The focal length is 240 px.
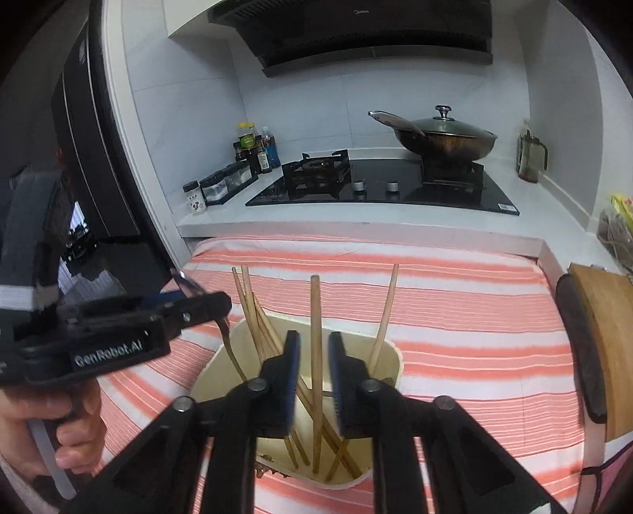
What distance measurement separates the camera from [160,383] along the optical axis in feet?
1.037

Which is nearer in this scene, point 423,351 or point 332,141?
point 423,351

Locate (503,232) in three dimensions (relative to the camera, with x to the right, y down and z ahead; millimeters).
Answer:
(387, -83, 374)

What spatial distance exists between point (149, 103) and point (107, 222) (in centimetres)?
65.0

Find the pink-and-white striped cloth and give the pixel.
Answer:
[475, 301]

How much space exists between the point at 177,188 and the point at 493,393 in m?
0.951

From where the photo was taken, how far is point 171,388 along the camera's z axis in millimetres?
308

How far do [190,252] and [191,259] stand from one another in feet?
0.644

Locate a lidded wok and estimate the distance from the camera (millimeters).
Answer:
(447, 137), 441 millimeters

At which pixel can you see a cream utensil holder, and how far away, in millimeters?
[394,356], 179 millimeters

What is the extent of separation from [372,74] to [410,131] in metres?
0.463

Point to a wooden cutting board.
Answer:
[601,340]

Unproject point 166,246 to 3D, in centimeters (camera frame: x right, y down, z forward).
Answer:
(-49.4, -8.9, 71.2)

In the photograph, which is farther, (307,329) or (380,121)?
(380,121)

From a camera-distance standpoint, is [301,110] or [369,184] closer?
[369,184]

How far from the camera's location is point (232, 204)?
742 millimetres

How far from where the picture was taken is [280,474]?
7.97 inches

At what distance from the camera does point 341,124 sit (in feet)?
2.856

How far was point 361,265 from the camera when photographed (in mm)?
455

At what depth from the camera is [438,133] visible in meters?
0.446

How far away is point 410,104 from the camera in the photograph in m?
0.714
